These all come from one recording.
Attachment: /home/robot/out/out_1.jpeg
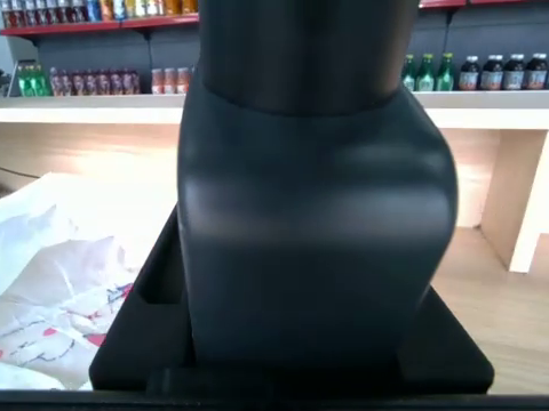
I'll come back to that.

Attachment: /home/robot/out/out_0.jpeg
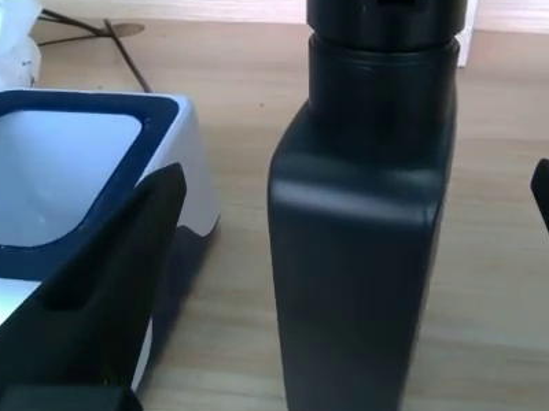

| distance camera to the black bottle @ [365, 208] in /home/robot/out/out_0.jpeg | 8.7 cm |
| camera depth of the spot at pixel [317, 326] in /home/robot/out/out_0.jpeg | 11.3 cm |
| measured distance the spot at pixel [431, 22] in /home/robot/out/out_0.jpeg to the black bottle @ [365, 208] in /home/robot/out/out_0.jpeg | 3.6 cm |
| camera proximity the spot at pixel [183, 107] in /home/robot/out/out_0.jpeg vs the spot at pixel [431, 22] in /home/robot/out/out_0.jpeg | the spot at pixel [431, 22] in /home/robot/out/out_0.jpeg |
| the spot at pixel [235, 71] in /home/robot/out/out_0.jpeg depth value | 39.3 cm |
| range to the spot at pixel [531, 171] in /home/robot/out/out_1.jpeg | 40.4 cm |
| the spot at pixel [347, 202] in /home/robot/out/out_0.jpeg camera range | 8.8 cm |
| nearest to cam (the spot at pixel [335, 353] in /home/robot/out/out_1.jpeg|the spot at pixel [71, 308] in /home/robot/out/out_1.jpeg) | the spot at pixel [335, 353] in /home/robot/out/out_1.jpeg |
